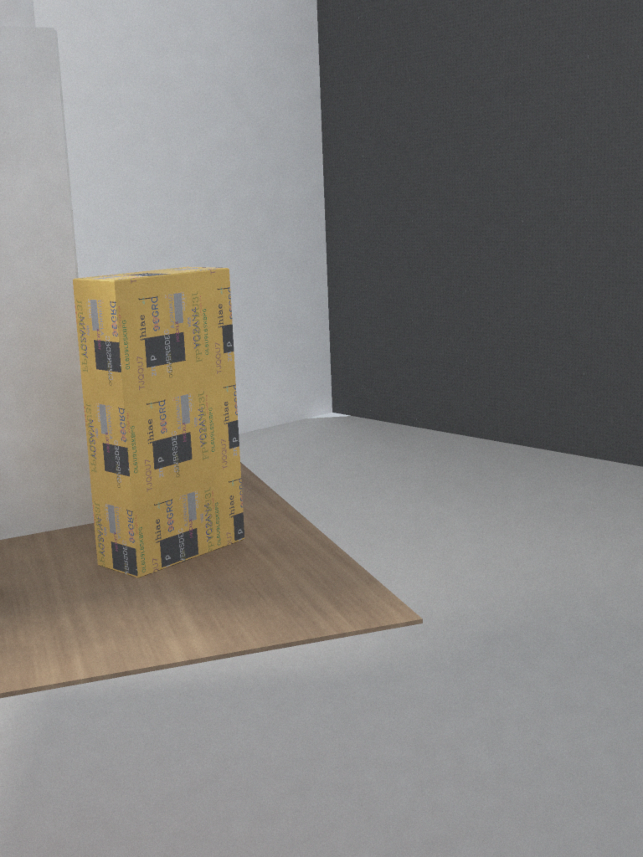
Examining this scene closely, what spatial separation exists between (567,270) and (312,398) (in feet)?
5.178

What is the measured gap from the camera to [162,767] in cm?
217.7

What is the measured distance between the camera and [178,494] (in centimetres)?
65.7

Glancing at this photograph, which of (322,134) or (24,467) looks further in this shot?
(322,134)

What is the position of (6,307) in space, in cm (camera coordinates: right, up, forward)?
(-20.5, 7.9, 70.1)

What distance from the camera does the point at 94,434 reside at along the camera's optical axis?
642 millimetres

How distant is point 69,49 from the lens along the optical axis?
4300 millimetres

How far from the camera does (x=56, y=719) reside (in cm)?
239.5

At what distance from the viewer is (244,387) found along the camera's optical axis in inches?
202.52

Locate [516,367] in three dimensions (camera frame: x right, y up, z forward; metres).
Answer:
(0.840, 0.262, 4.657)

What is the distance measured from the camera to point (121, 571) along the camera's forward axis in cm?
65.0

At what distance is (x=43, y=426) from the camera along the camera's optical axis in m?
0.726

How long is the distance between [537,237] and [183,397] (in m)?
4.007

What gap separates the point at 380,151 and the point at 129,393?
15.041ft

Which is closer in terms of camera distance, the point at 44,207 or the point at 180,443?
the point at 180,443

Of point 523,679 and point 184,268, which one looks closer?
point 184,268

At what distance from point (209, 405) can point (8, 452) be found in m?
0.151
